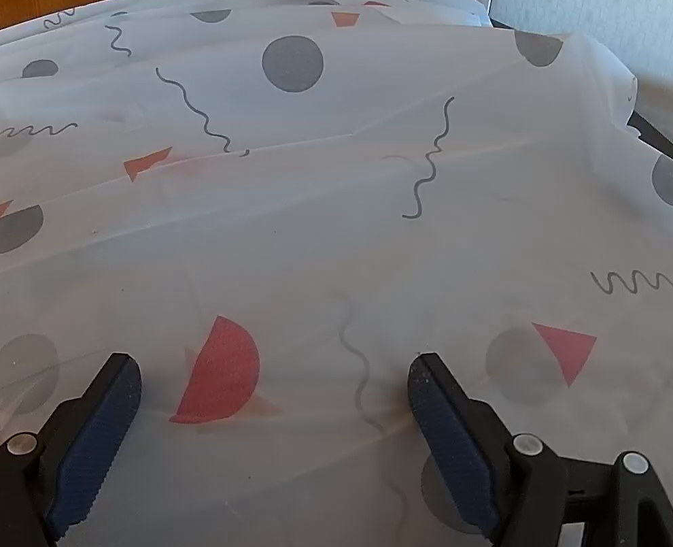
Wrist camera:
> Estimate the camera's range to the patterned cloth @ (x=283, y=192). (Unit: m)
0.168
> For the surface at (x=319, y=15) and the surface at (x=436, y=379), whose distance to the camera is larger?
surface at (x=319, y=15)
> From where this photo was taken, how far away is the surface at (x=337, y=218), in m?
0.162
> Pick the nearer of the surface at (x=291, y=394) and the surface at (x=94, y=415).
surface at (x=94, y=415)
> distance from camera to the surface at (x=201, y=540), in m?
0.085
> The surface at (x=202, y=94) is how far from the camera, in m?
0.199
